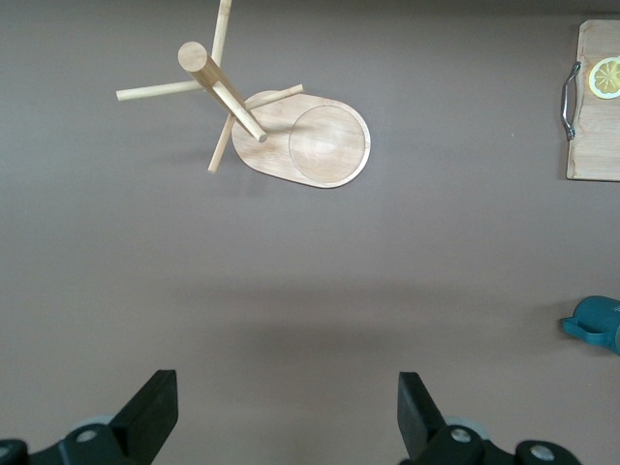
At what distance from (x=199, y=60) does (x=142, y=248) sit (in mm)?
399

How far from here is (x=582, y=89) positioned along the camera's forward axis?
0.57 m

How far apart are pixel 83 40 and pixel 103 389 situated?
578 millimetres

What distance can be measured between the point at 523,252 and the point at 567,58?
1.013 ft

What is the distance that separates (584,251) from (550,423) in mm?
297

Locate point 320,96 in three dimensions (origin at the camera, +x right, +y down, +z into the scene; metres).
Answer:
(0.011, -0.221, 0.592)

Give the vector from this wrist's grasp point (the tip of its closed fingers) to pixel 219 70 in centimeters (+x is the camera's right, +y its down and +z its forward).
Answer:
(-7.5, -21.3, 17.5)

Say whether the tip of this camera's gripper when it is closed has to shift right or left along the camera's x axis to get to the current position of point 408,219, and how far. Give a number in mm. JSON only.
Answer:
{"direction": "right", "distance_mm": 164}

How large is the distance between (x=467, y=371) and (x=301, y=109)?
19.99 inches

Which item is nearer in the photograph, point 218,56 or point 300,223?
point 218,56

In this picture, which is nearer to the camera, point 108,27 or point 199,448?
point 108,27

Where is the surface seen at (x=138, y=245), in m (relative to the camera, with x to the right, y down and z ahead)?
(-0.289, 0.015, 0.618)

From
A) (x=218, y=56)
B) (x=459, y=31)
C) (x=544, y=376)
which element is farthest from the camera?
(x=544, y=376)

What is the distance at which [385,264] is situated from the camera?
0.61 metres

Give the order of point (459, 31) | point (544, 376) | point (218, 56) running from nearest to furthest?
1. point (218, 56)
2. point (459, 31)
3. point (544, 376)

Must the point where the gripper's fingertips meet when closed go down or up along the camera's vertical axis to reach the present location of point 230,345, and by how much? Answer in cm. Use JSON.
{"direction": "down", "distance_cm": 12.0}

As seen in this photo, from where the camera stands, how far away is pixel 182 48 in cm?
30.5

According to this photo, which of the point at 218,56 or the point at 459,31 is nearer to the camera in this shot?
the point at 218,56

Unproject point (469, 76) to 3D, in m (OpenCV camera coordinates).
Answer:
(0.245, -0.252, 0.585)

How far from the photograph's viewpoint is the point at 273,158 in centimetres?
59.8

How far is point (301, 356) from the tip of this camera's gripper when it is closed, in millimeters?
484

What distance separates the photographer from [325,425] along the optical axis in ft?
2.09

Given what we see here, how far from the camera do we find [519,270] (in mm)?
610

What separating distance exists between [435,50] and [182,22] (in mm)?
400

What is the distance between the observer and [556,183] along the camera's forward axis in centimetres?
59.6

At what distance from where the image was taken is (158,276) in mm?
622

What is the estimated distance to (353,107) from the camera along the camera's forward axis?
592mm
